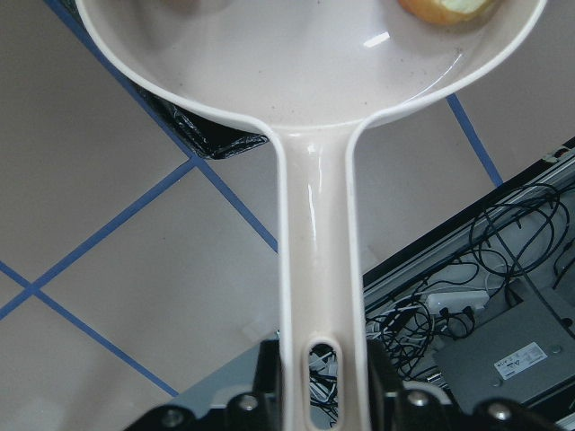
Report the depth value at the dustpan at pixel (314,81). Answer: 23.2 cm
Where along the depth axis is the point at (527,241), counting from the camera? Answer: 124.9 cm
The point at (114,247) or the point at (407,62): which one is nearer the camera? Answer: the point at (407,62)
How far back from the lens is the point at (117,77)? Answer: 37.1 cm
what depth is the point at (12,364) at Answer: 50.4 cm
